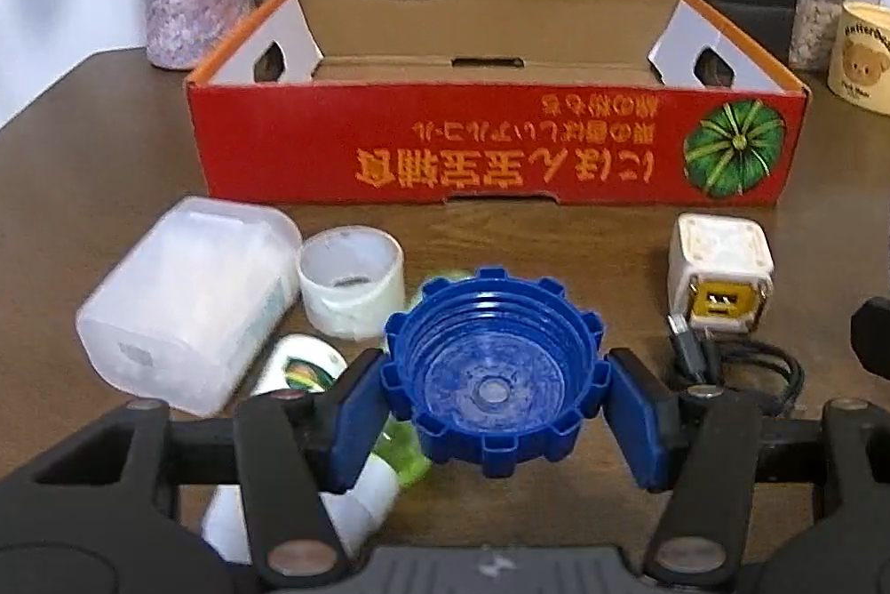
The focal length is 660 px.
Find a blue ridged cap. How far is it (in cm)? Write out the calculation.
Location: (495, 371)
Edges: (388, 351), (604, 394)
Apparent size = sqrt((604 - 388)^2 + (394 - 351)^2) = 220 px
Physical size: about 4.9 cm
Distance = focal length * physical size / apparent size = 660 * 4.9 / 220 = 14.7 cm
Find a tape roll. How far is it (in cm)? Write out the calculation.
Location: (352, 267)
Edges: (300, 286), (403, 280)
Apparent size = sqrt((403 - 300)^2 + (286 - 280)^2) = 103 px
Physical size: about 4.1 cm
Distance = focal length * physical size / apparent size = 660 * 4.1 / 103 = 26.3 cm
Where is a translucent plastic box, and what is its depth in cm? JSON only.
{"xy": [179, 319], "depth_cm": 21.5}
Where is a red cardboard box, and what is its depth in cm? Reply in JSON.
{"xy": [569, 94], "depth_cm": 31.9}
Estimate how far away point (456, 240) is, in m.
0.326
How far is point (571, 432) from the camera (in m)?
0.131
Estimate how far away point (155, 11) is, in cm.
51.0
